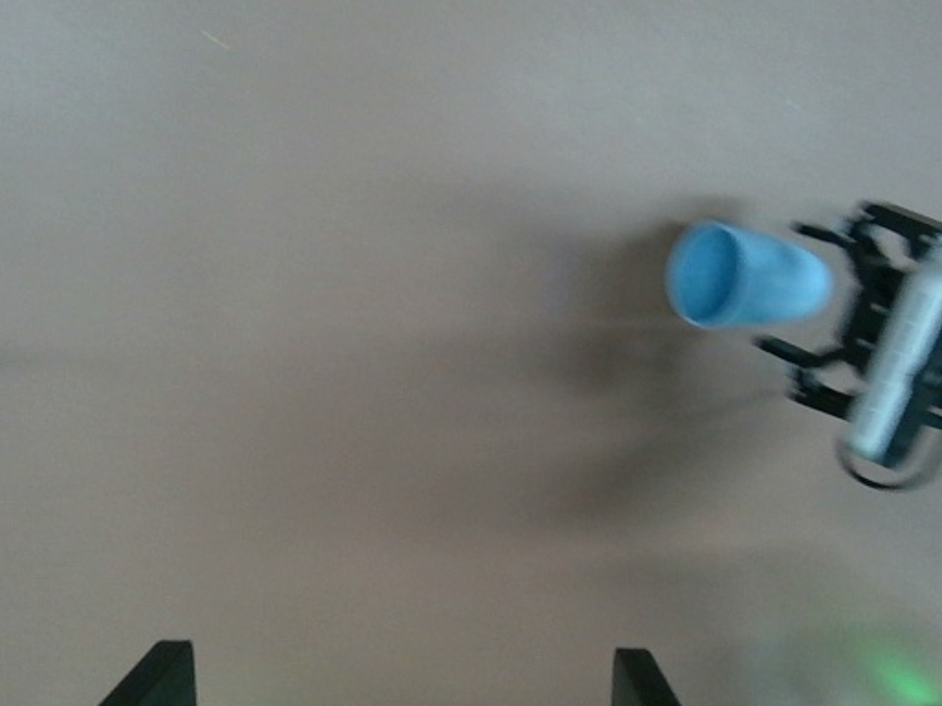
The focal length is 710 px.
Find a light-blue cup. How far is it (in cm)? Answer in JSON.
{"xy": [730, 274], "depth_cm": 53.1}
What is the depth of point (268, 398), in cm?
53.7
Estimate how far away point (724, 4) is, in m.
0.51
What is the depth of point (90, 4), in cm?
41.8
